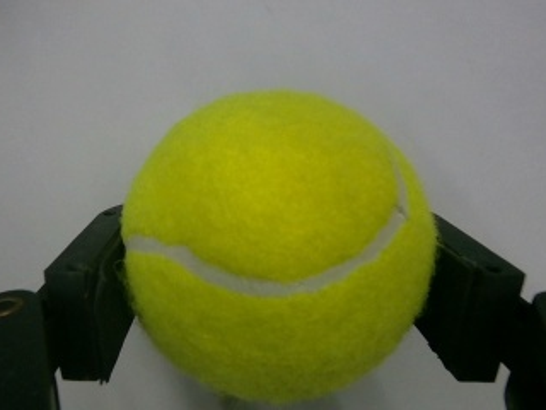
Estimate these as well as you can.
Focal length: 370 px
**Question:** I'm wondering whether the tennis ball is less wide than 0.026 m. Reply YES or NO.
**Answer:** NO

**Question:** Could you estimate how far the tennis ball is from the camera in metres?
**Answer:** About 0.059 m from the camera.

